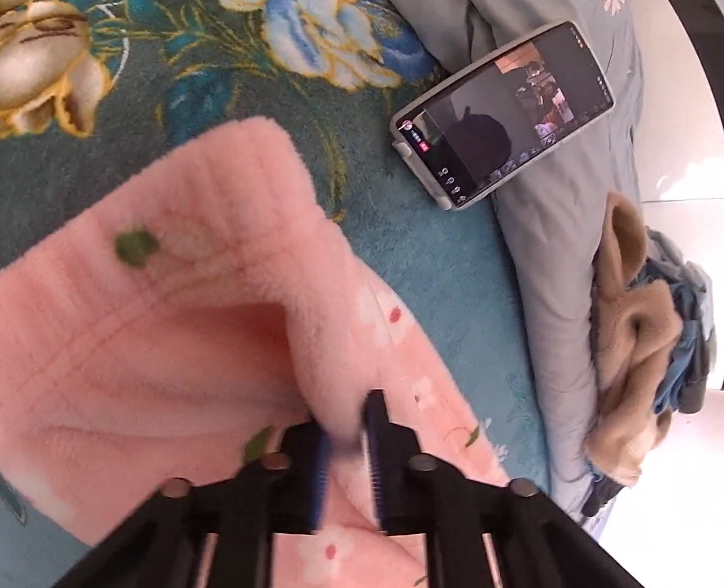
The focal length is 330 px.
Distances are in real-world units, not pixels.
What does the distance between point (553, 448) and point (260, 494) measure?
0.399m

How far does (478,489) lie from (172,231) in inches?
4.08

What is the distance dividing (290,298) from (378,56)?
205mm

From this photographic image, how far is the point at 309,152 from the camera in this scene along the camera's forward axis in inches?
6.37

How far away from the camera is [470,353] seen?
0.238 metres

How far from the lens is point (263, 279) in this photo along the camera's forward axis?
0.084 m

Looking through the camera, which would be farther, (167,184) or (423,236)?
(423,236)

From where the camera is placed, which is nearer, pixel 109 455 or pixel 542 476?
pixel 109 455

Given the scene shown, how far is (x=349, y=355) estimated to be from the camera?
9.5 cm

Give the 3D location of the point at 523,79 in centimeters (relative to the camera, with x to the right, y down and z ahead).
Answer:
(10.2, -13.5, 15.6)

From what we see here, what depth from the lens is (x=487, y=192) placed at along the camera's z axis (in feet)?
0.660

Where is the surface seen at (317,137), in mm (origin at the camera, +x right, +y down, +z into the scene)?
(-23, -85, 165)

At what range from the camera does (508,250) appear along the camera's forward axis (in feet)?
0.884

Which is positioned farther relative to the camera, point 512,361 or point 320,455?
point 512,361

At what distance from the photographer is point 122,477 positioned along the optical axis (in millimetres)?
92

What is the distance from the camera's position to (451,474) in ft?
0.229

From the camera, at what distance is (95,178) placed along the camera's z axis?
99mm

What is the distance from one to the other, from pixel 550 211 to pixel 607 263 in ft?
0.473

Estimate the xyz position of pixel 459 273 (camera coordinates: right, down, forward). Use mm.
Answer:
(70, -15, 229)

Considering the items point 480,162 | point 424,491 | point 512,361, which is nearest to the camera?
point 424,491

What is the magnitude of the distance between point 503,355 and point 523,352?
40mm

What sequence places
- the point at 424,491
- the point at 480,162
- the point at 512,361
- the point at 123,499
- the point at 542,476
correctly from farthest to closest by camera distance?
the point at 542,476
the point at 512,361
the point at 480,162
the point at 123,499
the point at 424,491

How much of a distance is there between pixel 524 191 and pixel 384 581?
10.34 inches
